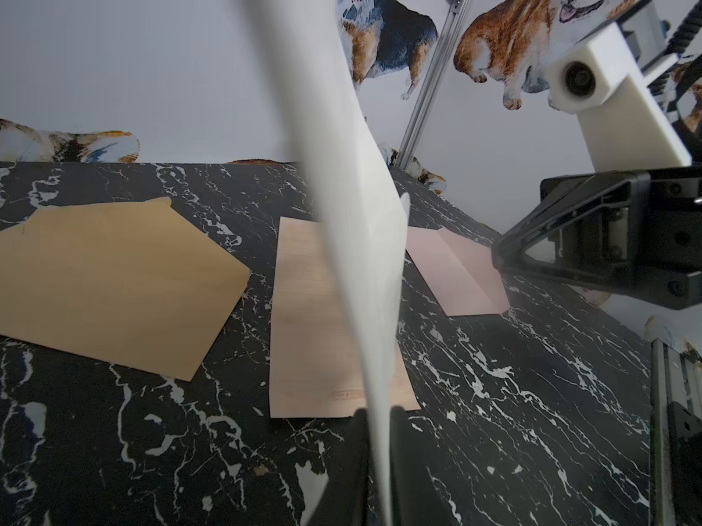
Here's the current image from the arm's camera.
Distance from the fingertips to the envelope @ (x=105, y=282): 31 cm.
